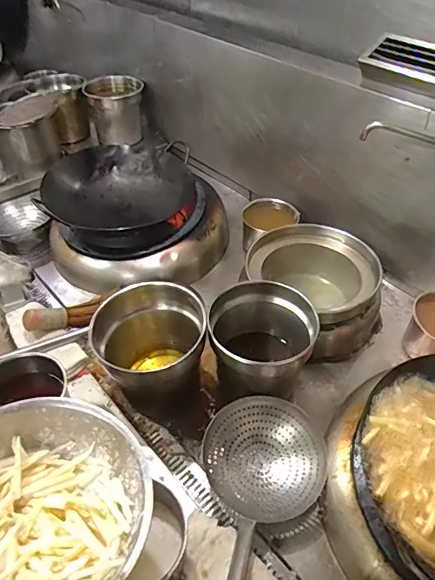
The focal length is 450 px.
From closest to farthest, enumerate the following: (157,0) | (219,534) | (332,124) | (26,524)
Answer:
(26,524) < (219,534) < (332,124) < (157,0)

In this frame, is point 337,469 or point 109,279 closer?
point 337,469

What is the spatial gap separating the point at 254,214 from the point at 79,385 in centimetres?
72.1

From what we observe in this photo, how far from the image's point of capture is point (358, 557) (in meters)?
0.74

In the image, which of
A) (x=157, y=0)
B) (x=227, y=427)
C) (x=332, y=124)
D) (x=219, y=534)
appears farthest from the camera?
(x=157, y=0)

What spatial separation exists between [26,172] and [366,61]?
1240 mm

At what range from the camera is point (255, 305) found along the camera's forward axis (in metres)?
1.01

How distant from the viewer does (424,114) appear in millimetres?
999

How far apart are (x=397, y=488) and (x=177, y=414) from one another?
0.51 m

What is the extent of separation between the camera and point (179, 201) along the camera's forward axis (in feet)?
4.60

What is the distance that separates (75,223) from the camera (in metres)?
1.28

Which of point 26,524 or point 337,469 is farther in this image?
point 337,469

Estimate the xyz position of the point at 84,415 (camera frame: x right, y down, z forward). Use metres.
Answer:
(-0.206, 0.194, 0.699)

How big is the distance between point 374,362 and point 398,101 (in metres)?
0.61

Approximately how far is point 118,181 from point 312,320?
2.725 feet

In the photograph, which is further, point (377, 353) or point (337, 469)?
point (377, 353)

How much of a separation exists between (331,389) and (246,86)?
3.048 feet

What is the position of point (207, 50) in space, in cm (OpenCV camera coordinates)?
(-3.1, -74.5, 140.4)

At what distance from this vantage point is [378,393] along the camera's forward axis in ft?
2.63

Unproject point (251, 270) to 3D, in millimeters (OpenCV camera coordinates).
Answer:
(91, -51, 1209)

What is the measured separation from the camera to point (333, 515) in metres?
0.81

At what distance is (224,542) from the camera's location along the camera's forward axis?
2.490 ft

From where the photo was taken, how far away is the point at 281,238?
1.20 meters
